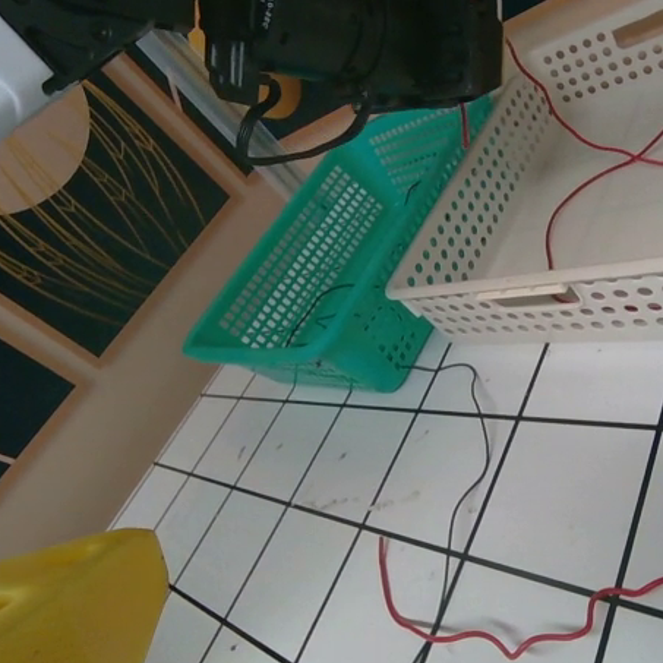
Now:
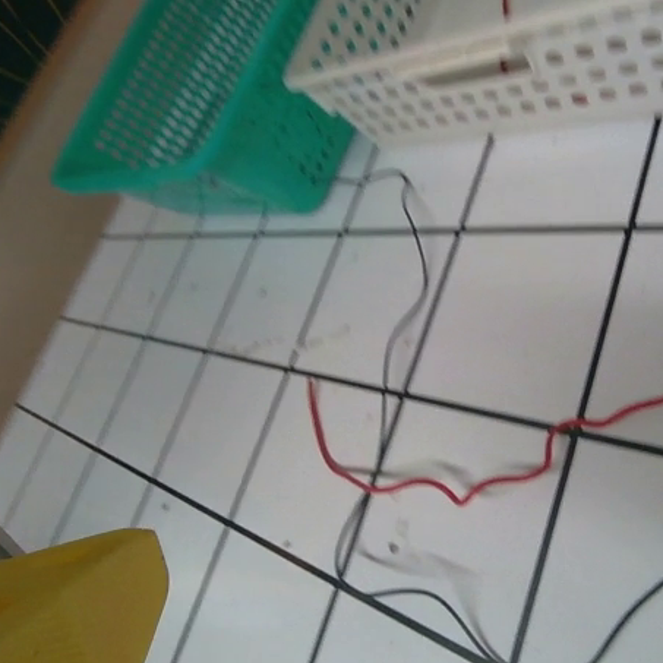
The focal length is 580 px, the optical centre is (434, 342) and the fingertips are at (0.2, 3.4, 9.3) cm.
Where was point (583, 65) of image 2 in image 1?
[620, 302]
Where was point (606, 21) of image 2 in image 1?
[636, 278]
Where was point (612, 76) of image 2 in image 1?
[643, 312]
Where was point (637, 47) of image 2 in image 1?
[660, 295]
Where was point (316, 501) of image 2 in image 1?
[379, 649]
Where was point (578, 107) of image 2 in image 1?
[617, 329]
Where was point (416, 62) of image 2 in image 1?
[491, 290]
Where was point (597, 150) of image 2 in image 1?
[633, 362]
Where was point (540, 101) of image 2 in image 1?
[587, 323]
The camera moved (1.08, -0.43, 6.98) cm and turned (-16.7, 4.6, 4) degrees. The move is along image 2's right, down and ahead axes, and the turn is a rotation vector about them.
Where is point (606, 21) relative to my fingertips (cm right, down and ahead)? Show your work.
In image 1: (636, 278)
Lens distortion: small
Without the rotation = (636, 278) rotated by (16.7, -4.6, -4) degrees = (588, 86)
Disparity in y = 86 - 21 = 65 px
Pixels from centre = 86 - 342 = -256 px
Depth = (focal length · move down - pixels from centre · move ahead) / disparity = (580 · (-0.43) - (-256) · 6.98) / 65 = (-249.4 - (-1786.88)) / 65 = 1537.48 / 65 = 23.7 cm
Right of the camera ≈ 7.1 cm
Down from the camera ≈ -13.3 cm
From the fingertips = (right, down, depth) - fingertips = (7.1, -13.3, 23.7) - (0.2, 3.4, 9.3) = (6.9, -16.7, 14.4) cm
Is that point where the fingertips would close? no
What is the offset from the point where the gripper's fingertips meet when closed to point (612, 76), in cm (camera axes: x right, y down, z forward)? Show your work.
In image 1: (643, 312)
Lens distortion: small
Without the rotation = (643, 312) rotated by (16.7, -4.6, -4) degrees = (594, 124)
Disparity in y = 124 - 76 = 48 px
Pixels from centre = 124 - 342 = -218 px
Depth = (focal length · move down - pixels from centre · move ahead) / disparity = (580 · (-0.43) - (-218) · 6.98) / 48 = (-249.4 - (-1521.64)) / 48 = 1272.24 / 48 = 26.5 cm
Right of the camera ≈ 8.2 cm
Down from the camera ≈ -12.3 cm
From the fingertips = (right, down, depth) - fingertips = (8.2, -12.3, 26.5) - (0.2, 3.4, 9.3) = (8.0, -15.7, 17.2) cm
Is that point where the fingertips would close? no
